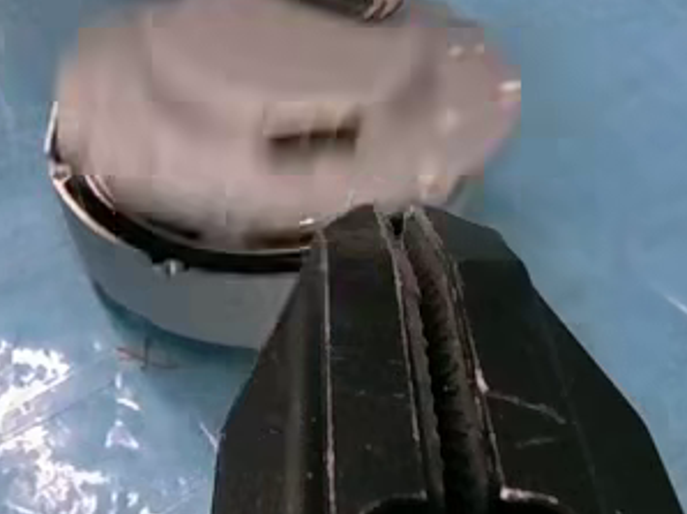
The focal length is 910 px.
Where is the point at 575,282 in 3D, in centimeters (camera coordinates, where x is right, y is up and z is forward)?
(5.3, -0.5, 21.4)

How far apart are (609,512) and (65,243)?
0.17m

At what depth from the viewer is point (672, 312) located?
0.21 metres

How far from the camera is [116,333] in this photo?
0.20 m

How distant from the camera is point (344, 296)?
0.08 metres

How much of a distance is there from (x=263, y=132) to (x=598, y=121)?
116 mm

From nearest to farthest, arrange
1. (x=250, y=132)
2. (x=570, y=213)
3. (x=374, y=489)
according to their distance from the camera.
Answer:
(x=374, y=489)
(x=250, y=132)
(x=570, y=213)

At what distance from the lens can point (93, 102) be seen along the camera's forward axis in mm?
174

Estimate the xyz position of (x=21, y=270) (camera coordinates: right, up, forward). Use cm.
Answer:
(-7.3, -0.3, 20.4)

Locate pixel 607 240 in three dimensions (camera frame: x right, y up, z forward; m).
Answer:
(0.063, 0.004, 0.221)

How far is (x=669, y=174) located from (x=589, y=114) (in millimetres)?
26

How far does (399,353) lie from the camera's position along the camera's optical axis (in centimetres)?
7.2

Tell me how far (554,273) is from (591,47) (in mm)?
82

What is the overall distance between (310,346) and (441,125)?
0.11 metres

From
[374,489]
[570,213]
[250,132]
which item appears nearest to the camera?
[374,489]

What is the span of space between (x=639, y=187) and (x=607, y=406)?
17.1 centimetres

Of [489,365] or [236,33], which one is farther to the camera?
[236,33]

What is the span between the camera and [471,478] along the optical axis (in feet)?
0.21

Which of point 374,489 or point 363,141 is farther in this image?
point 363,141

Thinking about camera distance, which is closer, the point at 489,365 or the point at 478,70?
the point at 489,365

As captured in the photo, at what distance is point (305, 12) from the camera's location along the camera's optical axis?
0.613 ft

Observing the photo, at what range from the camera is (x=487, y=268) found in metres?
0.08

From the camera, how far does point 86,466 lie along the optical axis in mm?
180
